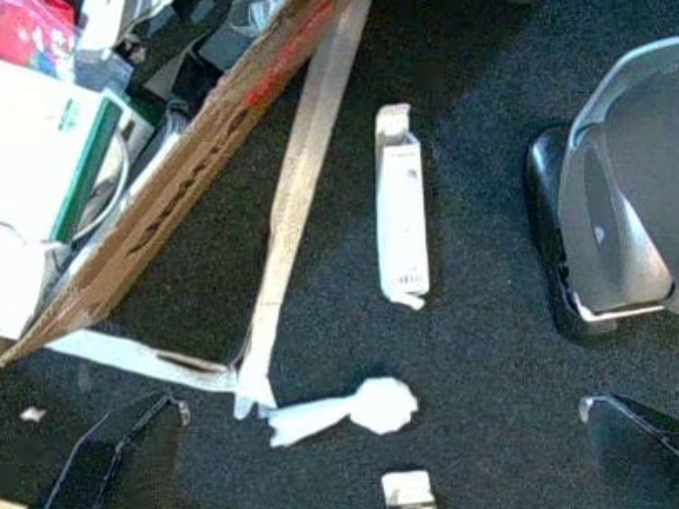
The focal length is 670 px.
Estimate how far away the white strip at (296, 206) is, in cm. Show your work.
Actual size ≈ 37.7 cm
Endpoints: (247, 411), (344, 11)
Apparent size = √((344 − 247)² + (411 − 11)²) = 412 px
Distance = focal length × actual size / apparent size = 670 × 37.7 / 412 = 61.3 cm
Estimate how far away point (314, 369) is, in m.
0.64
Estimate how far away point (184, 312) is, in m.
0.64
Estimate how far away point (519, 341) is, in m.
0.62
